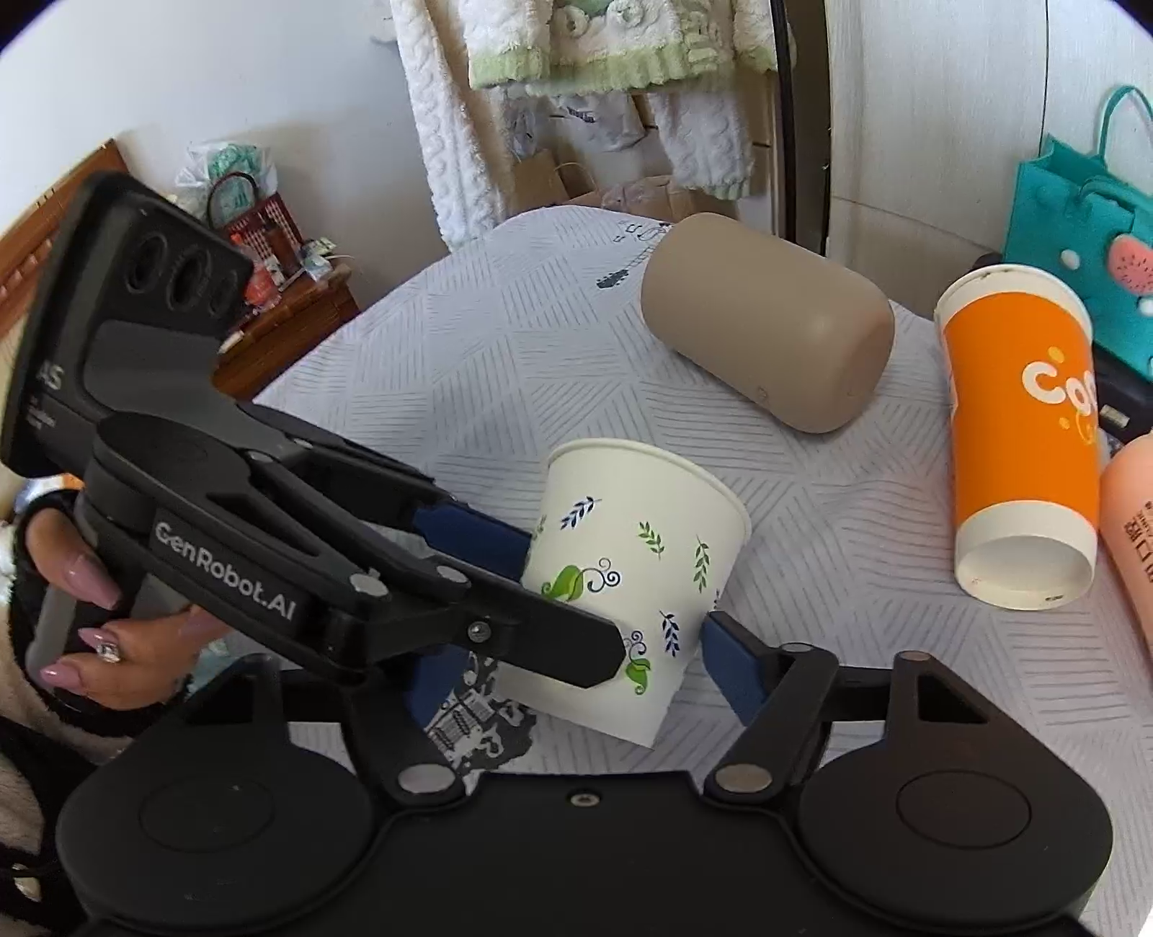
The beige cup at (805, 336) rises 7.1 cm from the table.
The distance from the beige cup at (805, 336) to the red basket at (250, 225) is 121.2 cm.
